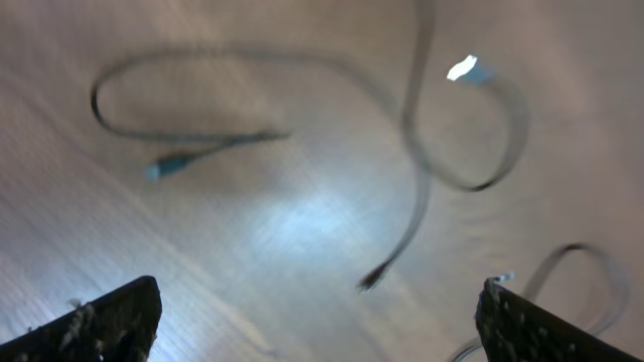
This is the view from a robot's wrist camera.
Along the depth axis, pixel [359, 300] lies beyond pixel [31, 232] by three inches.
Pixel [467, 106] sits sixteen inches from the camera.
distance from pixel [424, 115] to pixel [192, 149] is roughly eleven inches
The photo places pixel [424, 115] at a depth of sixteen inches.
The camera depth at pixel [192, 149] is thirteen inches.
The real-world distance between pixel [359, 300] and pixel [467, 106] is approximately eleven inches.
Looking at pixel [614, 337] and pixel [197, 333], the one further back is pixel [614, 337].
